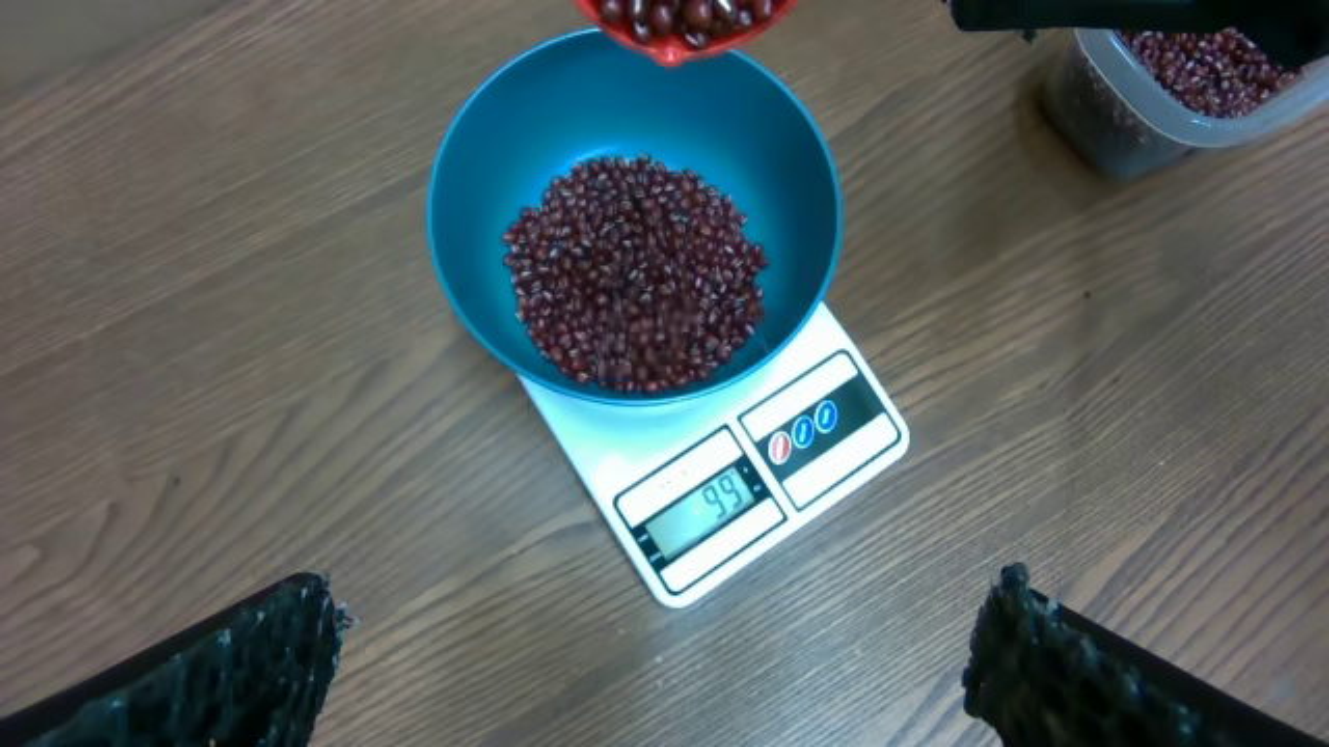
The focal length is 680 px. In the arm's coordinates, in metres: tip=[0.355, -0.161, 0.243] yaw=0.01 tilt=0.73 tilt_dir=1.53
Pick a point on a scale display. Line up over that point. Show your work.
Scale display: pixel (721, 499)
Where the gripper would land: (641, 579)
Gap right in the image ≈ 0.038 m
Gap up in the image ≈ 0.038 m
Image right, in the arm's axes = (cos(yaw), sin(yaw)) = (cos(0.01), sin(0.01)) = (1.000, 0.010)
Image up, in the arm's axes = (-sin(yaw), cos(yaw)) = (-0.010, 1.000)
Move = gap right * image right + gap up * image up = 0.038 * (1.000, 0.010) + 0.038 * (-0.010, 1.000) = (0.038, 0.038) m
Target = tip + move = (0.355, -0.161) + (0.038, 0.038) = (0.393, -0.123) m
Distance to move = sqrt(0.038^2 + 0.038^2) = 0.054 m
Lined up to begin with (within 0.02 m)? 0.054 >= 0.02, so no
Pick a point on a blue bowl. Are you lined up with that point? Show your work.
Blue bowl: pixel (584, 102)
Where the gripper would land: (641, 579)
Gap right in the image ≈ -0.031 m
Gap up in the image ≈ 0.216 m
Image right, in the arm's axes = (cos(yaw), sin(yaw)) = (cos(0.01), sin(0.01)) = (1.000, 0.010)
Image up, in the arm's axes = (-sin(yaw), cos(yaw)) = (-0.010, 1.000)
Move = gap right * image right + gap up * image up = -0.031 * (1.000, 0.010) + 0.216 * (-0.010, 1.000) = (-0.033, 0.216) m
Target = tip + move = (0.355, -0.161) + (-0.033, 0.216) = (0.322, 0.055) m
Distance to move = sqrt((-0.033)^2 + 0.216^2) = 0.219 m
Lined up (within 0.02 m)? 0.219 >= 0.02, so no
